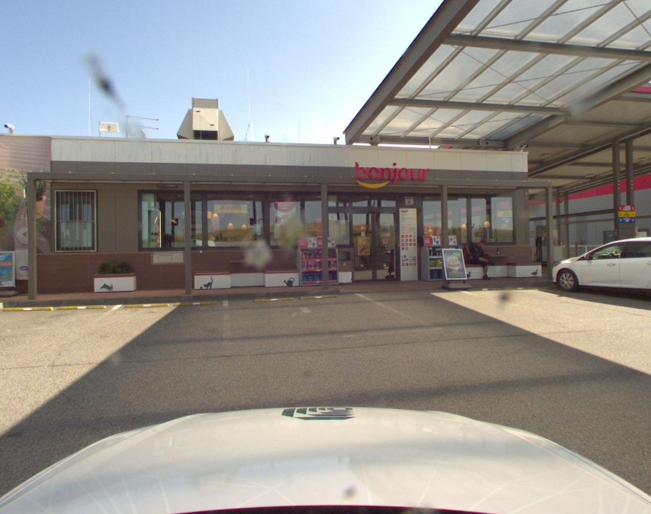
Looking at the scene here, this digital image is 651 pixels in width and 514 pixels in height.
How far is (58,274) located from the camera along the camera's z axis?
463 inches

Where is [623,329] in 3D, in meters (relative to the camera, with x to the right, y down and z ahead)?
(4.88, 1.17, 7.33)

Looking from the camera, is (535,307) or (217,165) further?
(217,165)

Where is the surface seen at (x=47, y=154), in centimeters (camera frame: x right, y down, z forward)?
(-774, -280, 1163)

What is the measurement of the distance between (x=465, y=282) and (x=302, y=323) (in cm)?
688

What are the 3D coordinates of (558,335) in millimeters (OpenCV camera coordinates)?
(3585, 1187, 6871)

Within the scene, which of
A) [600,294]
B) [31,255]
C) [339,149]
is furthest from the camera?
[339,149]

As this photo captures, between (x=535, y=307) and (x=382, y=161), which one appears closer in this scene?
(x=535, y=307)

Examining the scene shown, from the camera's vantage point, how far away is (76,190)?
11.8m

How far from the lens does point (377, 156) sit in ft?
46.1

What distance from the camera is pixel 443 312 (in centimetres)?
877

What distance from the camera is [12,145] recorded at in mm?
11419

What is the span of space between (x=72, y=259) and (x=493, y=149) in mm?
15693

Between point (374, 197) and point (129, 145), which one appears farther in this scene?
point (374, 197)

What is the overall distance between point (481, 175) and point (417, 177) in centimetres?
346

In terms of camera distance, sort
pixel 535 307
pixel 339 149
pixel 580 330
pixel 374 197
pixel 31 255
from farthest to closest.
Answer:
1. pixel 374 197
2. pixel 339 149
3. pixel 31 255
4. pixel 535 307
5. pixel 580 330

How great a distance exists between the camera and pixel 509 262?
1525cm

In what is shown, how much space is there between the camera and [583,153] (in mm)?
20917

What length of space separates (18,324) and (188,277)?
12.9ft

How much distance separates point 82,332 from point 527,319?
313 inches

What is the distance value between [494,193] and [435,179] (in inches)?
136

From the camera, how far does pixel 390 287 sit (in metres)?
12.7

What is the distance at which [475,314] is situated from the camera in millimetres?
8567
